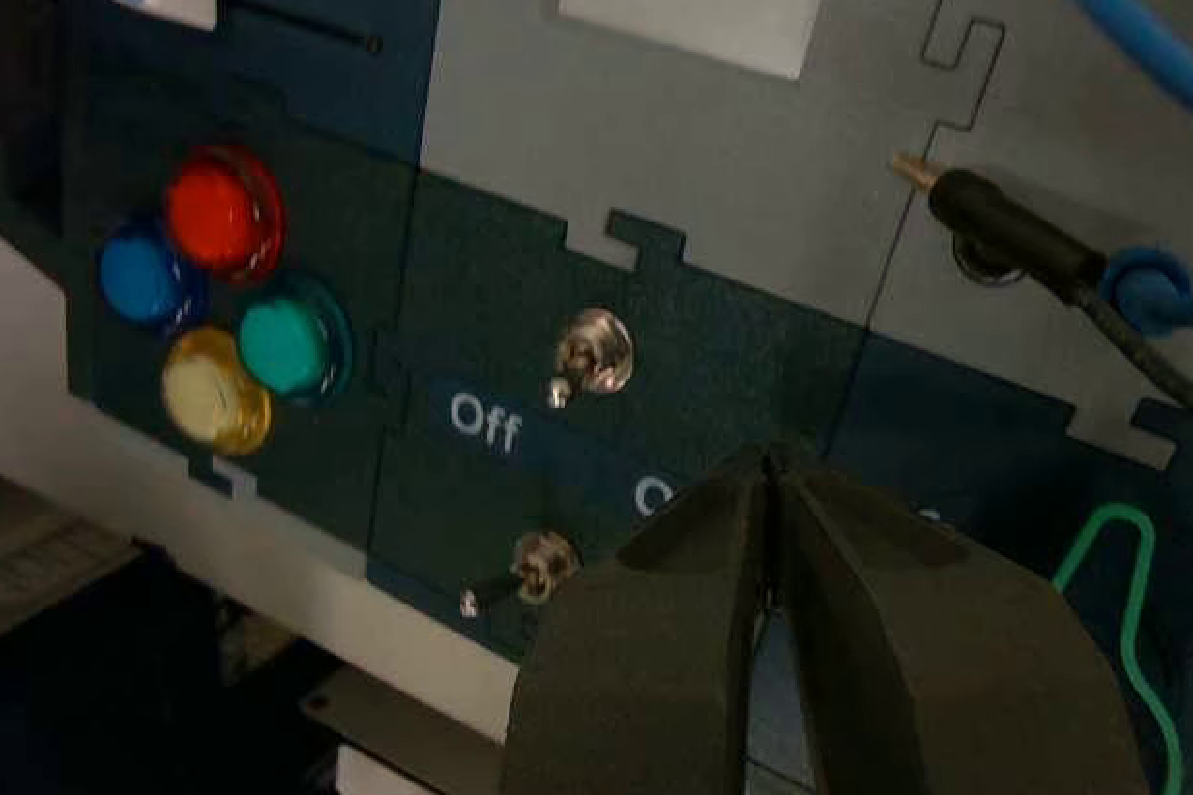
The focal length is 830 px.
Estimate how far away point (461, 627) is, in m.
0.202
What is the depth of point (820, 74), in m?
0.141
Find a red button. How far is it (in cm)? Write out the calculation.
Location: (225, 209)
Edge pixels: (224, 147), (224, 277)
Apparent size = 277 - 147 = 130 px
Actual size ≈ 3.0 cm
Distance from the camera = focal length · actual size / apparent size = 830 · 3.0 / 130 = 19.2 cm
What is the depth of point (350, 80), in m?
0.175
